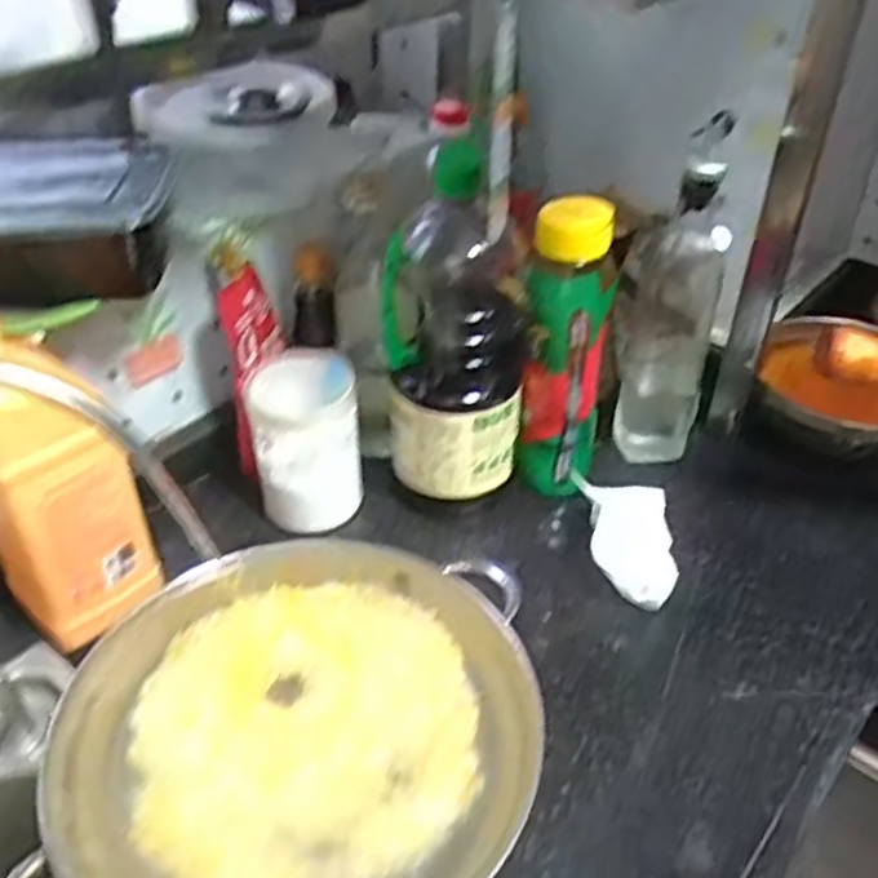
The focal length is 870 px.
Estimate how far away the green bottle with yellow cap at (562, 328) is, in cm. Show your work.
Edges: (573, 194), (560, 498)
Actual span ~ 23.8 cm
Apparent span = sqrt((573 - 560)**2 + (498 - 194)**2) = 304 px
Depth = focal length * actual span / apparent span = 870 * 23.8 / 304 = 68.1 cm
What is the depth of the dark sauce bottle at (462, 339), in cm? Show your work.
Edges: (448, 138), (474, 498)
Actual span ~ 27.4 cm
Apparent span = sqrt((474 - 448)**2 + (498 - 138)**2) = 361 px
Depth = focal length * actual span / apparent span = 870 * 27.4 / 361 = 66.0 cm
